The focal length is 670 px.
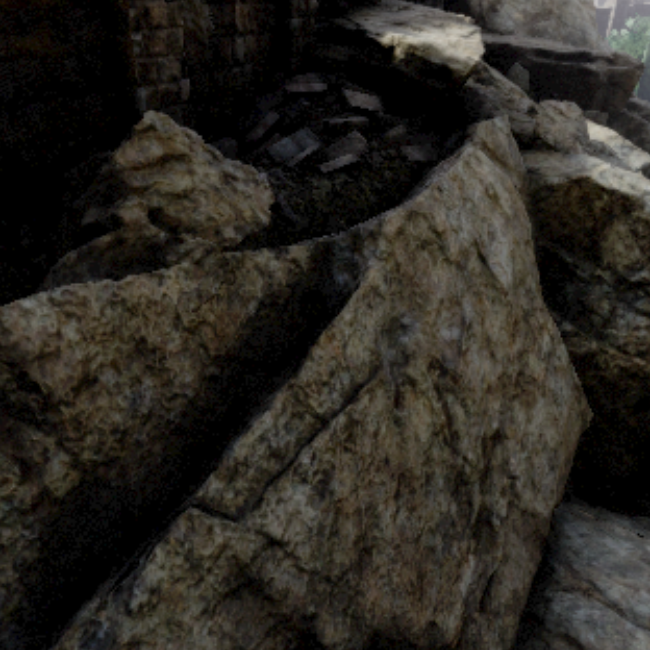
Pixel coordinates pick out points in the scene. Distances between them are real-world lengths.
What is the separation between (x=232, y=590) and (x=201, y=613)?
425 mm

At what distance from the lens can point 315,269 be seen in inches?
340

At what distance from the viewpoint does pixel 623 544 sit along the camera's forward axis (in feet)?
36.9

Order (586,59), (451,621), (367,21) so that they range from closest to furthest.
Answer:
(451,621) → (367,21) → (586,59)

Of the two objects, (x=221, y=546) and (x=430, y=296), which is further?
(x=430, y=296)

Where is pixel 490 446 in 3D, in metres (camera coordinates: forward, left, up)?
(9.77, -2.49, -1.86)

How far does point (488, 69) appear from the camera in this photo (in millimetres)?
17923

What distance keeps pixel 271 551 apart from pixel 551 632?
19.8 ft

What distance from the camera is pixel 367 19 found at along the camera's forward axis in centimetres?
1626

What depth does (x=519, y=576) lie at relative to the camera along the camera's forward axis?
9.75 meters

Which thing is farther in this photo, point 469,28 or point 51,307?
point 469,28

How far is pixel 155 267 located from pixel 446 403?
165 inches

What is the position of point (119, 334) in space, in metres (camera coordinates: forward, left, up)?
(6.35, 1.91, -0.12)

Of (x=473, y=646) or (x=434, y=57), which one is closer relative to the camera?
(x=473, y=646)

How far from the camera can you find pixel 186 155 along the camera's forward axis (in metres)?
7.52

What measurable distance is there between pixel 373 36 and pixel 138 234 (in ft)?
32.8

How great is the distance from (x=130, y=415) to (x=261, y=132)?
285 inches

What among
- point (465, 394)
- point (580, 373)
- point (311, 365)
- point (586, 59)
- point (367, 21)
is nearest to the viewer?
point (311, 365)

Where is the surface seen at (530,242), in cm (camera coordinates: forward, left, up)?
(1202, -368, 141)

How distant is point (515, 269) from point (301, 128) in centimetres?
466

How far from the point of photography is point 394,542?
7665 millimetres

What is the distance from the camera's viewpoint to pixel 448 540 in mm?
8601

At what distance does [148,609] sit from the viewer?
5.24m
